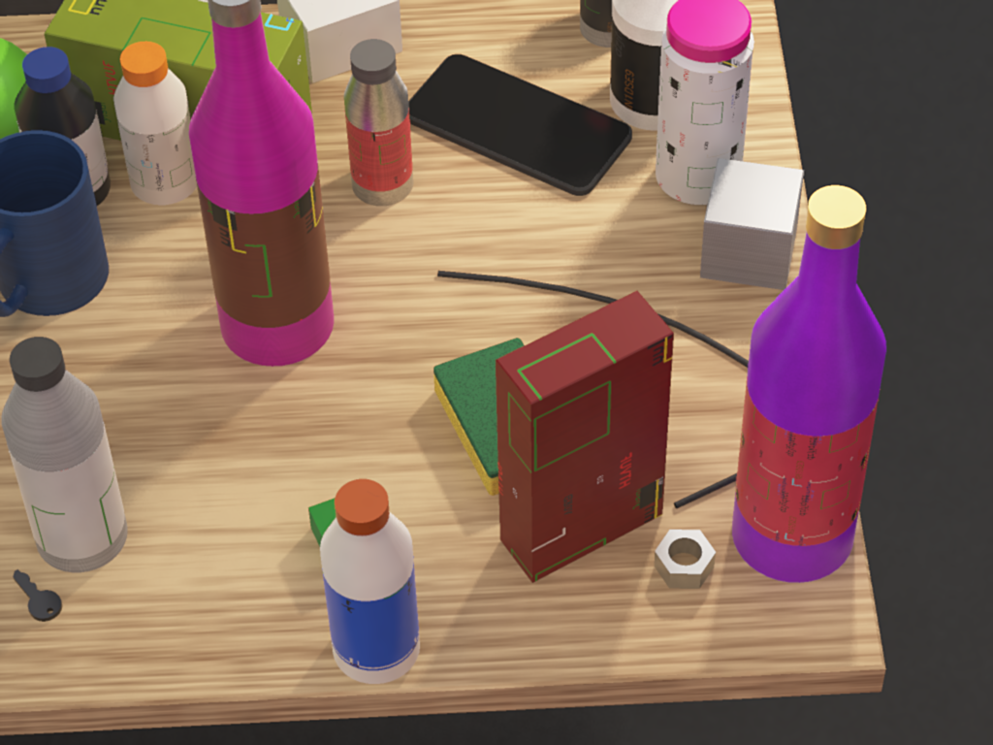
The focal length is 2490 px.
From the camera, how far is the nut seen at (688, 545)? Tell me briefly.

Its depth is about 5.0 feet.

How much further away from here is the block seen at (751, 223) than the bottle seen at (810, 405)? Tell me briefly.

Something like 0.8 feet.

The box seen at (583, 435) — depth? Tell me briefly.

It's 4.7 feet away.

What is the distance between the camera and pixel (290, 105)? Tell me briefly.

It's about 4.9 feet away.

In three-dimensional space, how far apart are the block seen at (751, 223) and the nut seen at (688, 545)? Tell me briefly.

I'd say 0.8 feet.

